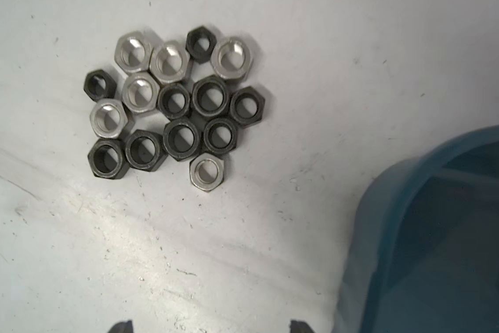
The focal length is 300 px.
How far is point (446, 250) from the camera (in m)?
0.166
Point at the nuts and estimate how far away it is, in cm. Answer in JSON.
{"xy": [176, 107], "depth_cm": 18.9}
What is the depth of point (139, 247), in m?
0.193
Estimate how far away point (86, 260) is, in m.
0.197
